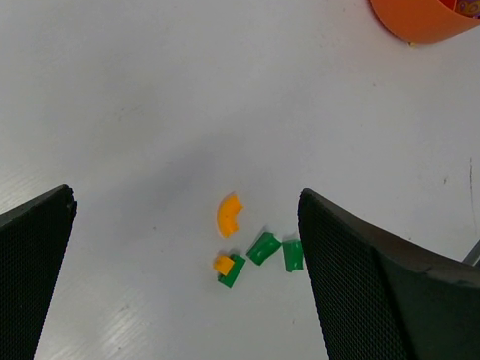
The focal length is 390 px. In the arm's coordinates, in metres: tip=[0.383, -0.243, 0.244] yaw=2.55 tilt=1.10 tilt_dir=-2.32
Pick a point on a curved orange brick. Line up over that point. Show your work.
Curved orange brick: pixel (228, 214)
Spot straight below the gripper: (121, 209)
Error right in the image ≈ 0.106 m
Error up in the image ≈ -0.002 m
Image right, in the arm's axes = (cos(yaw), sin(yaw)) = (cos(2.55), sin(2.55)) = (-0.830, 0.558)
Image up, in the arm's axes = (-sin(yaw), cos(yaw)) = (-0.558, -0.830)
Move = error right * image right + error up * image up = 0.106 * (-0.830, 0.558) + (-0.002) * (-0.558, -0.830) = (-0.087, 0.061) m
Target = tip + move = (0.383, -0.243) + (-0.087, 0.061) = (0.296, -0.182) m
Distance to move = sqrt((-0.087)^2 + 0.061^2) = 0.106 m
Lined up to begin with (within 0.02 m)? 0.106 >= 0.02, so no
